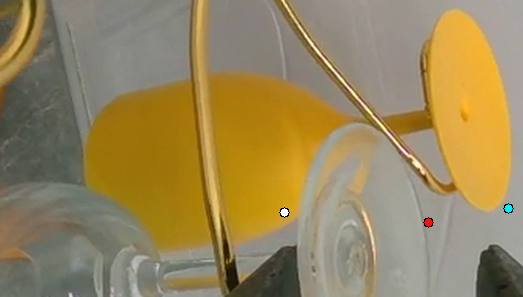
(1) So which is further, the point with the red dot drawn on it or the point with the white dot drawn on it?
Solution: point with the red dot drawn on it
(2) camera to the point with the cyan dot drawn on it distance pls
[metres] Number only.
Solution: 0.351
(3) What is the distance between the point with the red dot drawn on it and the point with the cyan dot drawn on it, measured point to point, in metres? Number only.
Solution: 0.052
